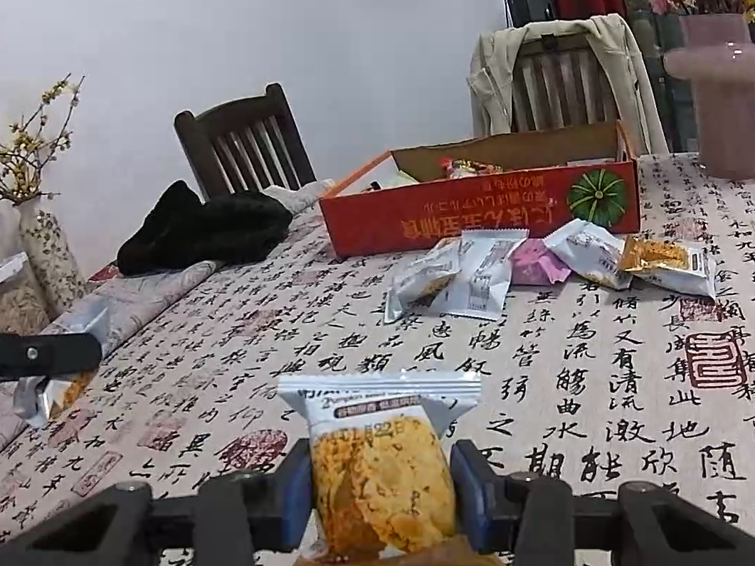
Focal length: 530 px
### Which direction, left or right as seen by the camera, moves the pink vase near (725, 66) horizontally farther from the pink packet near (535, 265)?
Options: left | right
right

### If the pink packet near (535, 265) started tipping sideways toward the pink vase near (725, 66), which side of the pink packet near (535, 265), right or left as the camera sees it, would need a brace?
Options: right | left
right

